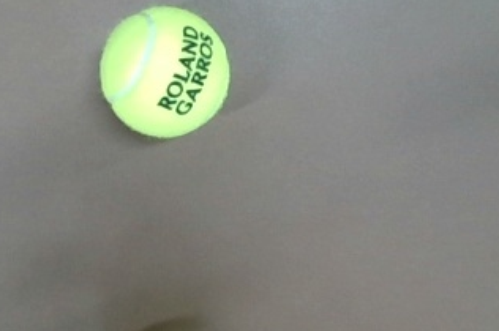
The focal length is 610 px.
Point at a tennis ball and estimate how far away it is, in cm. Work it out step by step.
Location: (166, 71)
Edges: (164, 7), (164, 137)
Size in pixels = 137 - 7 = 130 px
True size ≈ 6.6 cm
Depth = focal length · true size / size in pixels = 610 · 6.6 / 130 = 31.0 cm
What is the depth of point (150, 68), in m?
0.30
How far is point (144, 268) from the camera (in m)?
0.38
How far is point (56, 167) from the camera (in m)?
0.36
